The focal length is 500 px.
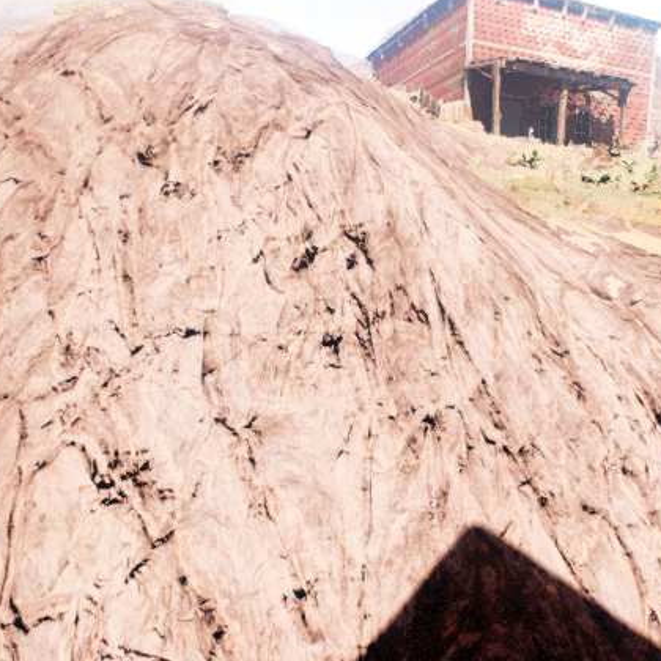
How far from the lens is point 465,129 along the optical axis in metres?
12.8

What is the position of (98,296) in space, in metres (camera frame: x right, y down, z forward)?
(-1.85, -0.27, 4.00)

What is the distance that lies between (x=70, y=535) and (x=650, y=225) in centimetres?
677

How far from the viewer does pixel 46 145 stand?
481 cm

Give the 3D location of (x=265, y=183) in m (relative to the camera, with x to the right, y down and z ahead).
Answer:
(-0.56, -1.25, 4.28)

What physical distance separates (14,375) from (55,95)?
311 centimetres

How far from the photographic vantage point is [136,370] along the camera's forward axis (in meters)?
3.71

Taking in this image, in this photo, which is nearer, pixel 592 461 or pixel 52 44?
pixel 592 461

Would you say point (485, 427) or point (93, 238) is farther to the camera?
point (93, 238)

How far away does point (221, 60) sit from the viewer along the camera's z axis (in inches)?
200

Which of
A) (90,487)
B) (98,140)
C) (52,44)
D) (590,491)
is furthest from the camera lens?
(52,44)

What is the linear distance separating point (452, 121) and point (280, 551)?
40.8 ft

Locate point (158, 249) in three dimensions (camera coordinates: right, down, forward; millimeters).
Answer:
(-1412, -663, 4125)

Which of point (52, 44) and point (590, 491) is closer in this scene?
point (590, 491)

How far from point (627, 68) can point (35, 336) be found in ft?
86.4

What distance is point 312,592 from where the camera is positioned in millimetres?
3253

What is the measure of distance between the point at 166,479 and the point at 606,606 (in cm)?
306

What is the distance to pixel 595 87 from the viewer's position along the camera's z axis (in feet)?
68.0

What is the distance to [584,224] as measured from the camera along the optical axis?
20.3 ft

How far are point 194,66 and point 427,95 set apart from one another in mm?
11272

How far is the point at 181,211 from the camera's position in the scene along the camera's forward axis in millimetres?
4252

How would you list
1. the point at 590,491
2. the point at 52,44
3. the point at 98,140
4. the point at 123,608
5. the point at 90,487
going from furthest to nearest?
the point at 52,44 → the point at 98,140 → the point at 590,491 → the point at 90,487 → the point at 123,608

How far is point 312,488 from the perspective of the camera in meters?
3.49
